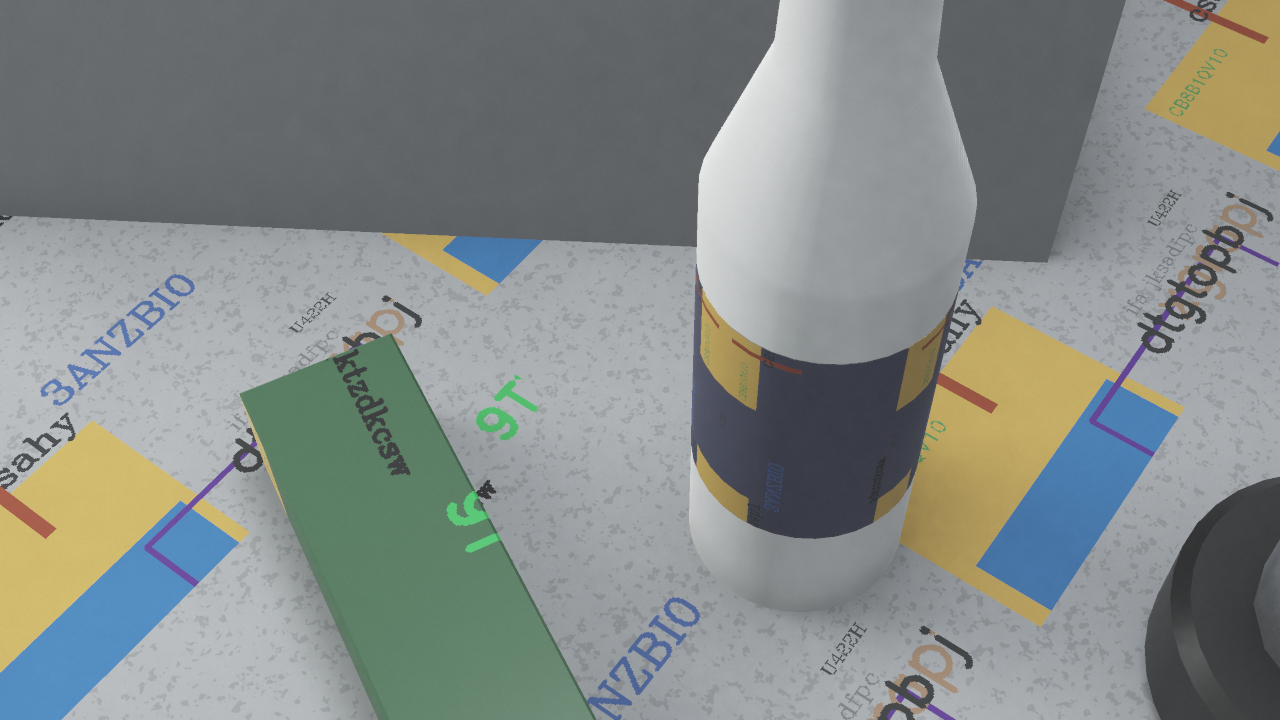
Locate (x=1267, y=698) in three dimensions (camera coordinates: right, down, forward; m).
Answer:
(0.151, 0.081, 0.395)

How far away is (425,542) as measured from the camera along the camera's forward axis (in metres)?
0.419

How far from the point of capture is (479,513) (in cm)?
42.4

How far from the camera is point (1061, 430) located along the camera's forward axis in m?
0.483

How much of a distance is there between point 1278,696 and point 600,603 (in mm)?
174

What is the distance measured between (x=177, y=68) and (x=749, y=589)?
8.74 inches

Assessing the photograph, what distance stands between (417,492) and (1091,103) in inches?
8.54

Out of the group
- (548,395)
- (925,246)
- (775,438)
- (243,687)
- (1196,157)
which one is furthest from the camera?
(1196,157)

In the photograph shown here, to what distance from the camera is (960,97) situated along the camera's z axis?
0.465m

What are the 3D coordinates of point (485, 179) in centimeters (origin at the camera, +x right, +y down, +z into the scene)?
(-4.8, -5.6, 50.7)

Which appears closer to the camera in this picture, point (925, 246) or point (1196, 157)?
point (925, 246)

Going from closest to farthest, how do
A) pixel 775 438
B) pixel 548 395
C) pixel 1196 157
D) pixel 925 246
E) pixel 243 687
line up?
pixel 925 246
pixel 775 438
pixel 243 687
pixel 548 395
pixel 1196 157

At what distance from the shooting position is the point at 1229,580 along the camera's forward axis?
16.30 inches

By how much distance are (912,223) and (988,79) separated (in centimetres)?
14.4

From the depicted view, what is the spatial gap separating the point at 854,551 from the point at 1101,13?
15.7cm

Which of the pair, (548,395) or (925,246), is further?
(548,395)

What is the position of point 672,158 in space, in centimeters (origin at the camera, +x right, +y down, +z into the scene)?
(1.0, -6.0, 49.4)

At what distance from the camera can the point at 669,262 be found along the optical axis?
1.713ft

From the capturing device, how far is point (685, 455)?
1.572 ft

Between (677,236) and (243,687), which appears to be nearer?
(243,687)

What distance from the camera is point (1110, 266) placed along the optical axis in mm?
520

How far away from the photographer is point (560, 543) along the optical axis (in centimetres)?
46.2

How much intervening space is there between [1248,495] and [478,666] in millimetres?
204
